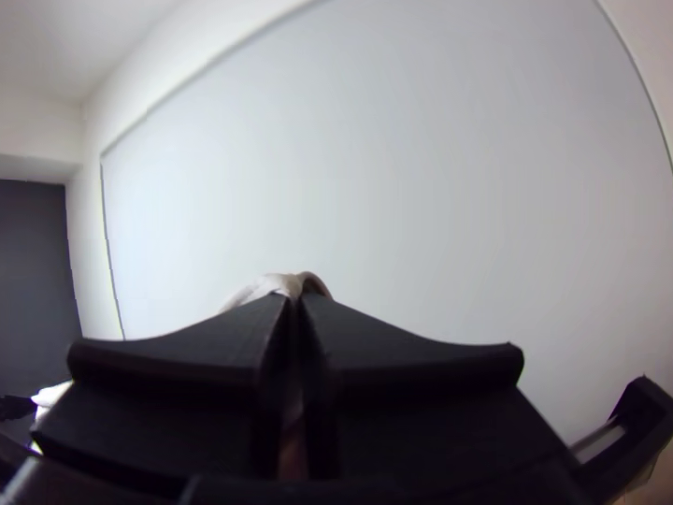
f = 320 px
viewer distance to the point at (547, 88) - 49.6 cm
the point at (258, 146)–the point at (302, 195) distance - 18.6 cm
the point at (302, 195) camera distance - 73.5 cm
the point at (288, 186) z-depth - 74.7 cm
the point at (258, 146) distance to camera - 77.1 cm
depth offset the point at (75, 25) relative to the point at (549, 225) - 18.5 cm
camera depth of the point at (134, 307) - 105.1 cm
